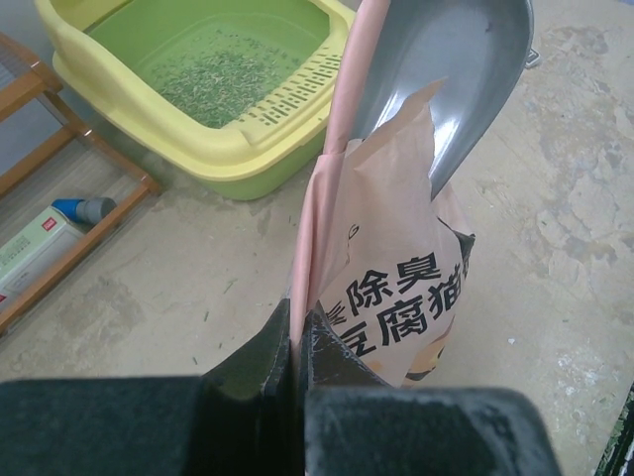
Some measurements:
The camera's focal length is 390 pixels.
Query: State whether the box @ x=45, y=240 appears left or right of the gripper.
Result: left
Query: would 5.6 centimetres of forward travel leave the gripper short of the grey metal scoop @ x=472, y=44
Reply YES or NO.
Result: YES.
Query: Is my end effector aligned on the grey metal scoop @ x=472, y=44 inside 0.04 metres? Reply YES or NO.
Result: NO.
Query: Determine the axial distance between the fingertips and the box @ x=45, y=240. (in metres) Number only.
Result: 0.181
